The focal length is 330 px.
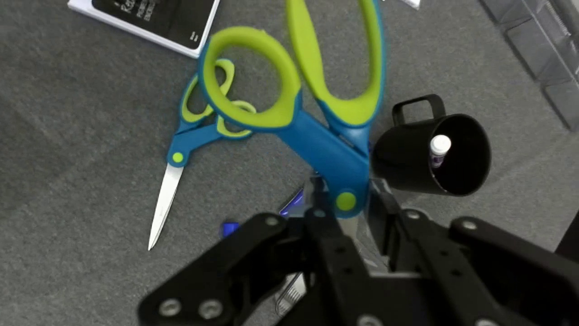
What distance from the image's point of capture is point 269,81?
1.226 feet

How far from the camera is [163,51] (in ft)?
1.10

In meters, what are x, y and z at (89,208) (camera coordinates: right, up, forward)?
(-0.189, -0.041, 0.314)

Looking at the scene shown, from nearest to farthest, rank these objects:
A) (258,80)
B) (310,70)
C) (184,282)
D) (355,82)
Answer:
(184,282) → (310,70) → (258,80) → (355,82)

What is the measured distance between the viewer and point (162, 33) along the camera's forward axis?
0.33 meters

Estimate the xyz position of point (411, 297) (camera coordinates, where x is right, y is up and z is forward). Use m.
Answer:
(0.032, -0.035, 0.088)

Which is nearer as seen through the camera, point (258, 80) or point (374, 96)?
point (374, 96)

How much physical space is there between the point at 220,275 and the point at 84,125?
0.948 ft

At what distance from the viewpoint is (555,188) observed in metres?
0.54

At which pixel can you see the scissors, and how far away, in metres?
(334, 163), 0.157 metres

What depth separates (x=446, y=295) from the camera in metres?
0.08

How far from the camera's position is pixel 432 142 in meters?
0.28

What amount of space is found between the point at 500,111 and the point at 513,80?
0.06 m

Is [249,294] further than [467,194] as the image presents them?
No

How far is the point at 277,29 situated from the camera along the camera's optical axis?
37.6cm

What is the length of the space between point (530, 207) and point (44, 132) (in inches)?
25.39

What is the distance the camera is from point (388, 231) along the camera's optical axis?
5.40 inches

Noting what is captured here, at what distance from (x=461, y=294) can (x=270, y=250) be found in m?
0.06
